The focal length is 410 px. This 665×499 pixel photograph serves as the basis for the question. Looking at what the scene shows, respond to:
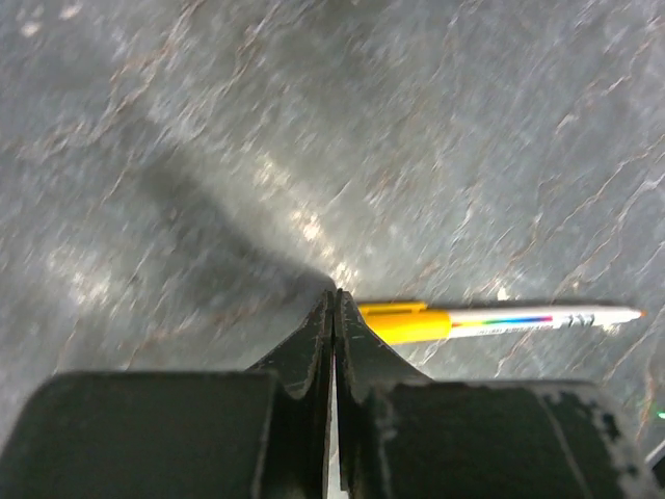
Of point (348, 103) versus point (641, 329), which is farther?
point (641, 329)

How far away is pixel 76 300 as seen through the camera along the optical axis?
123mm

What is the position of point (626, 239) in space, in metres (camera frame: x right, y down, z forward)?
(0.146, -0.006, 0.205)

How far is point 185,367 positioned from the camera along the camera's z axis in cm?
13.9

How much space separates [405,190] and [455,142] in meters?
0.03

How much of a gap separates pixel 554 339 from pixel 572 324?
11 mm

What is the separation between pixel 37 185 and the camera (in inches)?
4.46

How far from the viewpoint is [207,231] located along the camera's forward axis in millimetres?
132

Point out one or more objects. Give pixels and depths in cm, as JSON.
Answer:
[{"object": "pen", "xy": [488, 319], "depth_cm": 17.3}]

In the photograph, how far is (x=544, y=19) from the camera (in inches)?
6.27

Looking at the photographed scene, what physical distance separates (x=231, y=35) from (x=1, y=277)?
9.7cm

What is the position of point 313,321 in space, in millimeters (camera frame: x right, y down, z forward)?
(-8, 21, 122)

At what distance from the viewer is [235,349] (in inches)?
5.68

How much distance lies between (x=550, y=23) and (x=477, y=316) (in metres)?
0.12

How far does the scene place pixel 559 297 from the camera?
19.6 centimetres

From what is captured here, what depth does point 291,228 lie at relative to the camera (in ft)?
0.47

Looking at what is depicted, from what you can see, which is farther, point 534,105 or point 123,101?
point 534,105
